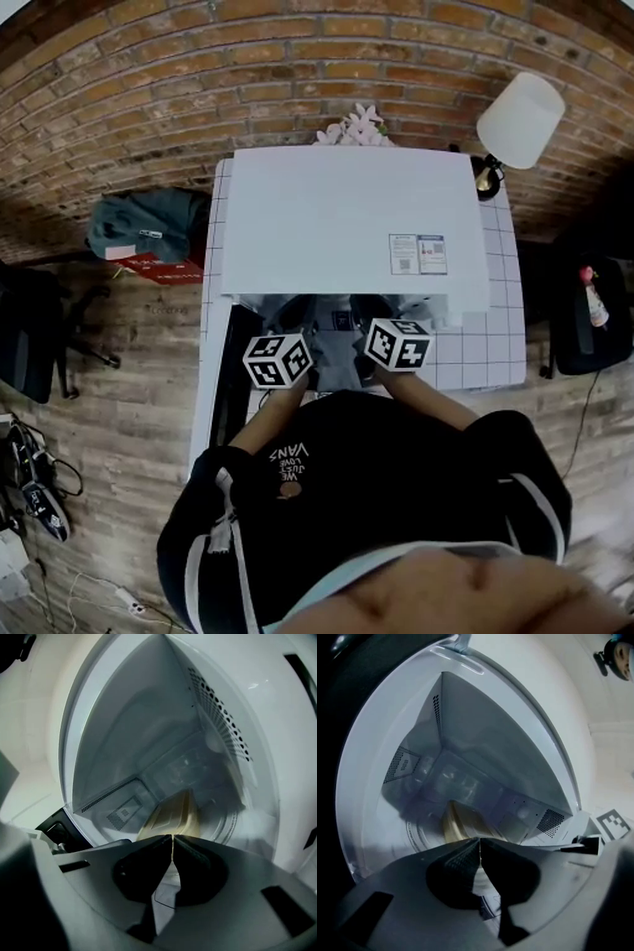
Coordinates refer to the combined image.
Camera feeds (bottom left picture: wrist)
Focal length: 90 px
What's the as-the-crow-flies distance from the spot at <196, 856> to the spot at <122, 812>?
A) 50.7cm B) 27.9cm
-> B)
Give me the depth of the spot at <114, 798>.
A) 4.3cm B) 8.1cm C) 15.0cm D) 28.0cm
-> D)
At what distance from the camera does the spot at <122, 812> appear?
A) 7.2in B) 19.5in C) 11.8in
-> C)
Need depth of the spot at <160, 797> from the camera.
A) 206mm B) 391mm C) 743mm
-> B)
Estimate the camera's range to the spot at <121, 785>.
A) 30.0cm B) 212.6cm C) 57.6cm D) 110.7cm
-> A)
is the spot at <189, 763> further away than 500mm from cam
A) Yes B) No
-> B)
